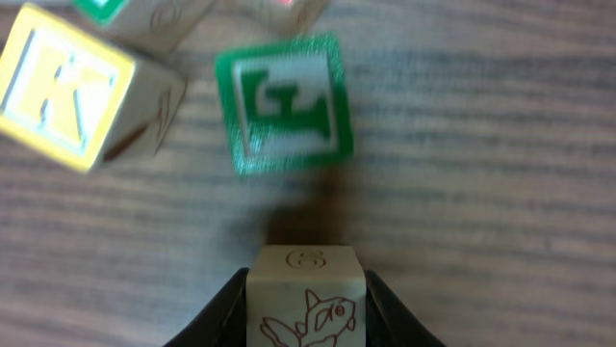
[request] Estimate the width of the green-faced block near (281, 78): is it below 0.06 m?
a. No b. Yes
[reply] b
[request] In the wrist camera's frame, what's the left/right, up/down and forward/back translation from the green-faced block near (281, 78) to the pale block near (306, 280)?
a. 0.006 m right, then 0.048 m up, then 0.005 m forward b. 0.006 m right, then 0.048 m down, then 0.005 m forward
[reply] b
